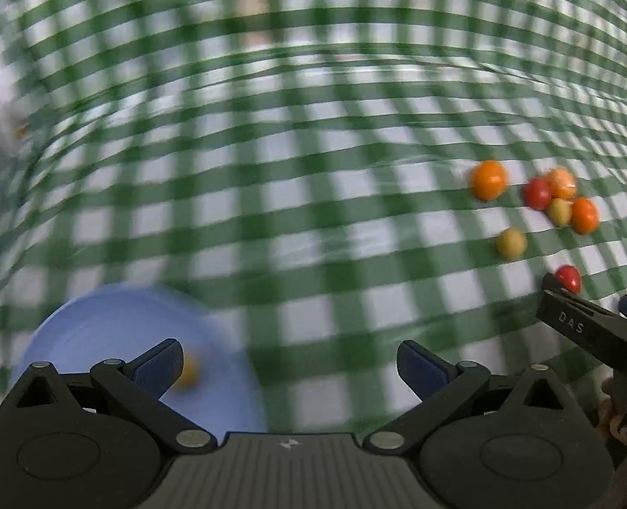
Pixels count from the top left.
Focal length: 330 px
Operator: depth of point (512, 336)
Answer in inches. Number only.
Robot: 8.4
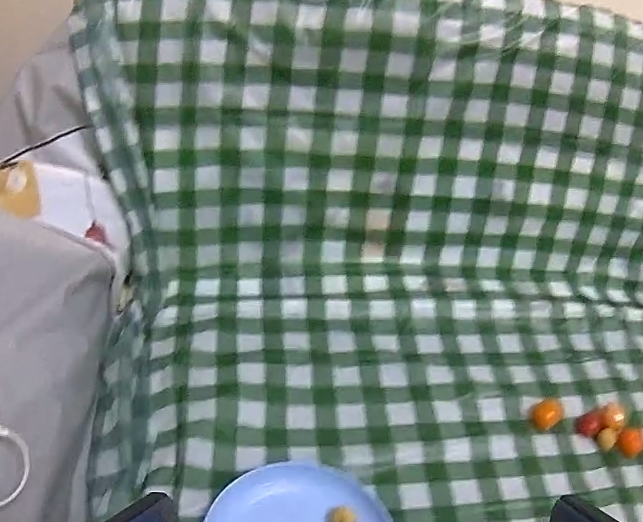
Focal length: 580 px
Operator: depth of point (29, 152)
Answer in inches. Number only.
Robot: 27.3
